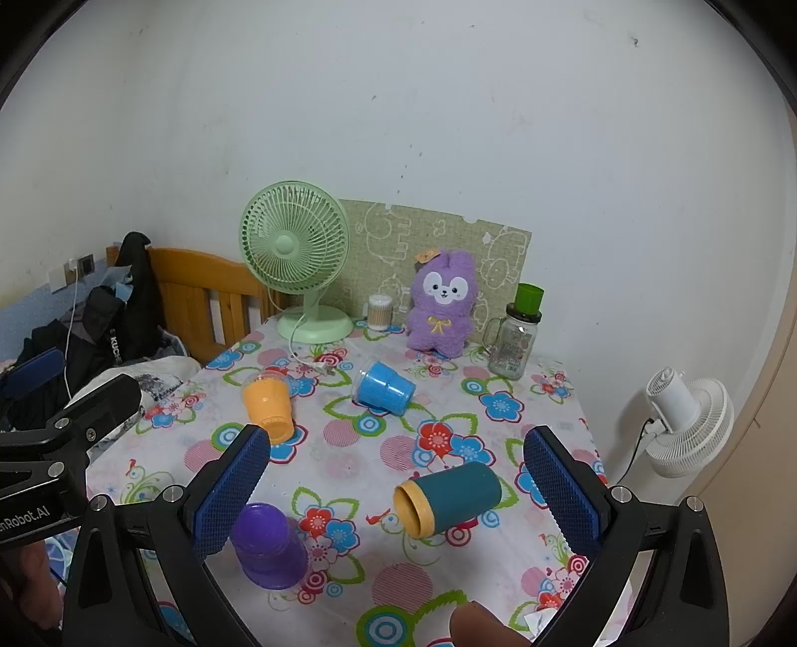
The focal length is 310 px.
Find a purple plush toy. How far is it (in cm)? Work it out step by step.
Position in the image: (444, 290)
Endpoints: (436, 350), (449, 251)
Span in the image = sqrt((449 - 436)^2 + (350 - 251)^2) = 100 px
Actual span ≈ 21.5 cm
Depth = focal length * actual span / span in the image = 310 * 21.5 / 100 = 66.7 cm
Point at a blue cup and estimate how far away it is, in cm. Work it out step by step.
Position in the image: (377, 387)
Endpoints: (357, 377), (409, 401)
Span in the image = sqrt((409 - 357)^2 + (401 - 377)^2) = 57 px
Actual span ≈ 8.3 cm
Depth = focal length * actual span / span in the image = 310 * 8.3 / 57 = 45.1 cm
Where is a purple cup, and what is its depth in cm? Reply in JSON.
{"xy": [269, 549], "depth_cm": 18.0}
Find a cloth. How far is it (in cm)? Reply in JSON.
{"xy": [374, 587], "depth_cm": 22.3}
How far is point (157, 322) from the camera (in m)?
0.84
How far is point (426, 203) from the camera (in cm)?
61.7
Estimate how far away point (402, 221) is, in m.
0.64
